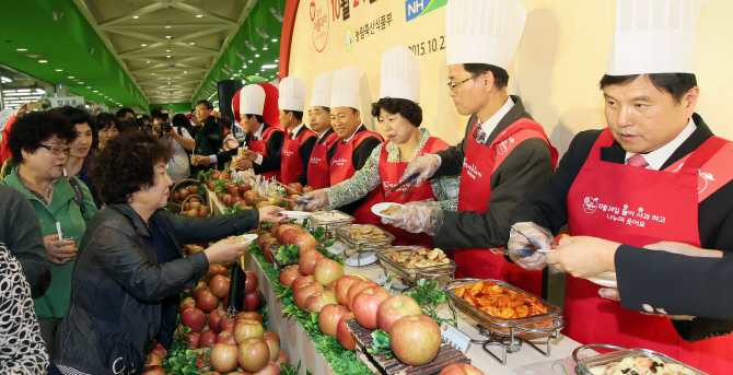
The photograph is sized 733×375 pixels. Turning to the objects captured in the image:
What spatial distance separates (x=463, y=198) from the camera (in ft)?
8.00

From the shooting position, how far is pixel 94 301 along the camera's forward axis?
1826 mm

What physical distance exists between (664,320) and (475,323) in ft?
2.07

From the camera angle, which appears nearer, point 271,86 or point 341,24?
point 341,24

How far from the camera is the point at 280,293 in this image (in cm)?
203

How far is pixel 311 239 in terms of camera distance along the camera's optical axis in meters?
2.29

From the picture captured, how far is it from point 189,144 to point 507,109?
239 inches

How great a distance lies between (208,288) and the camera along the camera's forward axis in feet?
8.98

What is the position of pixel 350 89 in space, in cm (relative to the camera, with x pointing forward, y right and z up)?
(434, -16, 99)

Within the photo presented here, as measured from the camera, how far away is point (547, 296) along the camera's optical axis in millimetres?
2625

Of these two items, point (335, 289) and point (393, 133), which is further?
point (393, 133)

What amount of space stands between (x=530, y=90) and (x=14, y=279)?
279 centimetres

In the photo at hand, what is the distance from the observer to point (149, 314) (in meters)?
1.92

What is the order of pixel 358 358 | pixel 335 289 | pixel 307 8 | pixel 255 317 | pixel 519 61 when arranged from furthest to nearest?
1. pixel 307 8
2. pixel 519 61
3. pixel 255 317
4. pixel 335 289
5. pixel 358 358

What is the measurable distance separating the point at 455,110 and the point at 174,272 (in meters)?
2.59

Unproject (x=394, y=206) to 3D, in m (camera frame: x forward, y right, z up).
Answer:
(2.23, 0.14, -0.10)

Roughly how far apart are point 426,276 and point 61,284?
6.99 feet

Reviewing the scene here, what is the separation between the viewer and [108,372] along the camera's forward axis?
179cm

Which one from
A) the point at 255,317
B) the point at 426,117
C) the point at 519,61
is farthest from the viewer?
the point at 426,117

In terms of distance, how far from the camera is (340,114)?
162 inches

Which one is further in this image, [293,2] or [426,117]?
[293,2]

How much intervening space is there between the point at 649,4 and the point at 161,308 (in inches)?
95.1

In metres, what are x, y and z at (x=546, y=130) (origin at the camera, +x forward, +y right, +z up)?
(2.75, 1.14, 0.36)
